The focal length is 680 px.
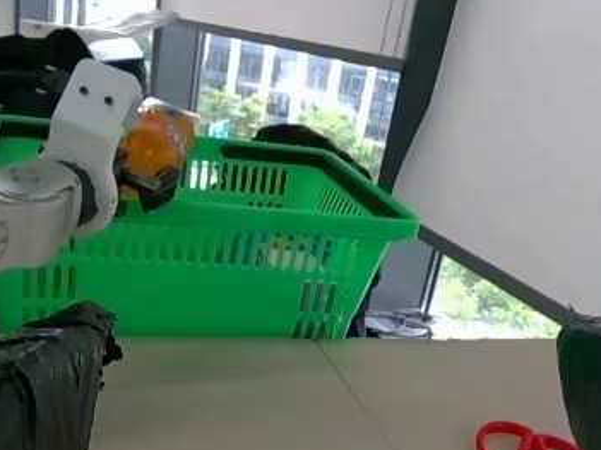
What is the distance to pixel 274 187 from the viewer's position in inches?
31.93

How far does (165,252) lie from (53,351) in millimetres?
494

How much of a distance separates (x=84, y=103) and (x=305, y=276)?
0.920 feet

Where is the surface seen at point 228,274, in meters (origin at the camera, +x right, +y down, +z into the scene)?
(-0.064, 0.045, 0.595)

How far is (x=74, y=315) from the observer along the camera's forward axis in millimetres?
95

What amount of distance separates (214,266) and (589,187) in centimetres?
61.5

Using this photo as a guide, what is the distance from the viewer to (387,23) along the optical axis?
51.57 inches

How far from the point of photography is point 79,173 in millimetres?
392

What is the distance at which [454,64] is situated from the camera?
119.8cm

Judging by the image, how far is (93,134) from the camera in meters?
0.39

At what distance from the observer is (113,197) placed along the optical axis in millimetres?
411

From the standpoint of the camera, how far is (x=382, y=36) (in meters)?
1.33

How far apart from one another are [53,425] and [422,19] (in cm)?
121.1

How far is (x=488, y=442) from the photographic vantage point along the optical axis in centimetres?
49.8

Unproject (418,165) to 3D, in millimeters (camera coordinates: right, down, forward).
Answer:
(215, -107, 1269)

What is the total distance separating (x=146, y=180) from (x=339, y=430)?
226 millimetres

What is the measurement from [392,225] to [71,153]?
312 millimetres

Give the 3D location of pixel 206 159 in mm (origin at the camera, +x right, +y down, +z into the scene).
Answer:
(-108, -73, 775)
